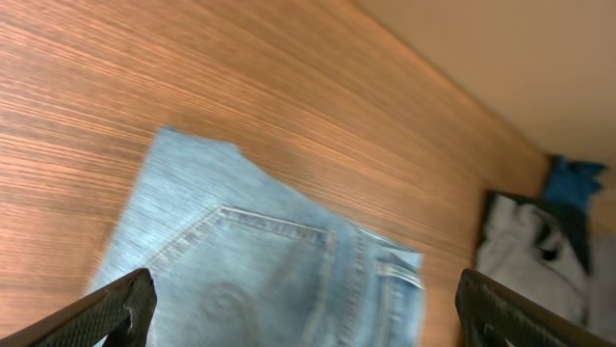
From the camera's viewpoint, is the spot at pixel [341, 305] closer in than the spot at pixel [510, 118]? Answer yes or no.
yes
Tell me how far it is between the spot at pixel [510, 118] and the spot at pixel [477, 313].
about 52.6 cm
Which one's nearer, the spot at pixel [587, 310] or the spot at pixel [292, 13]?
the spot at pixel [292, 13]
Tell me how far into the scene the spot at pixel [477, 313] sits, measured from the camera.
about 8.4 cm
Is the spot at pixel [455, 233] further away from the camera than the spot at pixel [136, 298]? Answer yes or no.
yes
how far is the spot at pixel [136, 298] from the spot at pixel [341, 305] in real life
about 28.2 cm
